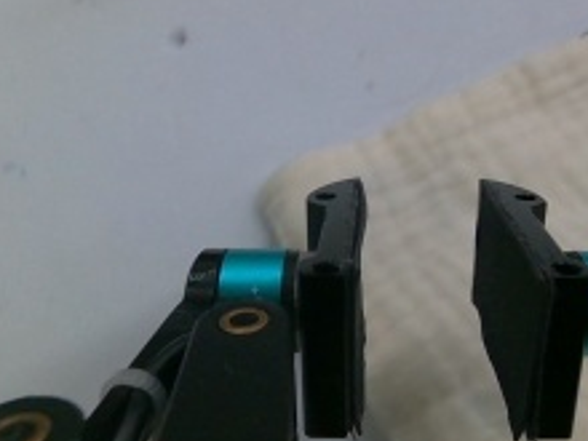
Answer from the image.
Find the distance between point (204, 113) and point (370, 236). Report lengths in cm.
~5.9 centimetres

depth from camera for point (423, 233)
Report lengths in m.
~0.146 metres

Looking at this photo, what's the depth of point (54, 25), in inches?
~7.2 inches

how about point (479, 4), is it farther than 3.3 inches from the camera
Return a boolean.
true

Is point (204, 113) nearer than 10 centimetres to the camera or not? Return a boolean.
false

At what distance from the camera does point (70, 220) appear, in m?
~0.150 metres

